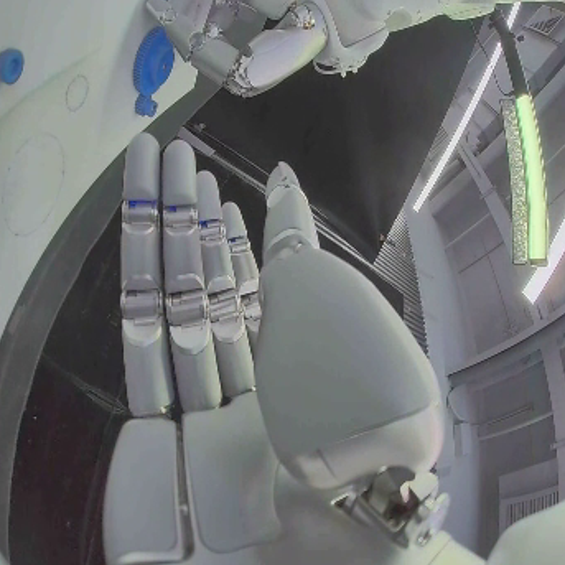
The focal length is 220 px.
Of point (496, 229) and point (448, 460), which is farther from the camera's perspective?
point (496, 229)

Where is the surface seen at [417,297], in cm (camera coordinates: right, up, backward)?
(106.4, -11.4, -156.1)

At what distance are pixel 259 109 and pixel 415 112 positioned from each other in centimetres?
89.1

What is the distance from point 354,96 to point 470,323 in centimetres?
239.3

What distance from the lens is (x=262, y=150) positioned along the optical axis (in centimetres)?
103.5

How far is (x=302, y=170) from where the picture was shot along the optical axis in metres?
1.104

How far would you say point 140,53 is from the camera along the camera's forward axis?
0.146 metres

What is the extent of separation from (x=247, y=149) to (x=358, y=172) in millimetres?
622

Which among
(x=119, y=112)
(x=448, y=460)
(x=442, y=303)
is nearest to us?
(x=119, y=112)

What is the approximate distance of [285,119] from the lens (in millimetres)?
968

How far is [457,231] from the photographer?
2.293 metres

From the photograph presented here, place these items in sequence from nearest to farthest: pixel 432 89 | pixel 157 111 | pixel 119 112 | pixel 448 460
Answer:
pixel 119 112 < pixel 157 111 < pixel 432 89 < pixel 448 460

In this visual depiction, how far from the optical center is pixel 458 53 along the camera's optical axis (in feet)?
2.497

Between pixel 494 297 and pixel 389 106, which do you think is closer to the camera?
pixel 389 106

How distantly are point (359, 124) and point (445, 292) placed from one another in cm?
172.4

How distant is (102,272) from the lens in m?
0.643

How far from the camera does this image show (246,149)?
1.018 m

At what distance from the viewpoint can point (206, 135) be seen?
928 millimetres

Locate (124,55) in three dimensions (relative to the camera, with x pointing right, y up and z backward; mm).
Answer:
(-151, 161, -130)

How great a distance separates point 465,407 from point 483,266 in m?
1.448

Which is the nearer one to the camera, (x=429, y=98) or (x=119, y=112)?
(x=119, y=112)

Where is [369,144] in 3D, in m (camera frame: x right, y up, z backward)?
(0.481, 0.607, -1.064)

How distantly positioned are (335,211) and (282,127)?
19.71 inches
